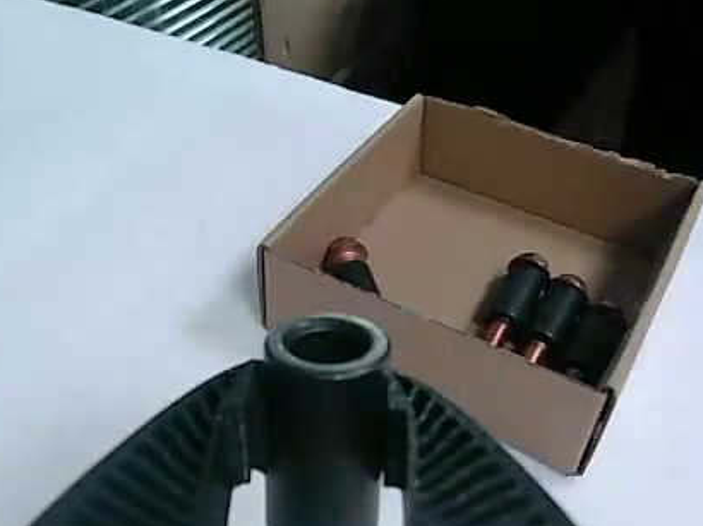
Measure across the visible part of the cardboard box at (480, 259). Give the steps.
Actual size: about 15.2 cm
Edges: (319, 188), (645, 333)
Size in the image = sqrt((645 - 319)^2 + (333 - 188)^2) = 357 px
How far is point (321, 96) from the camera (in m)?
0.51
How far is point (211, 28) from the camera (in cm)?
106.9
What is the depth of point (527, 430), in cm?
30.2
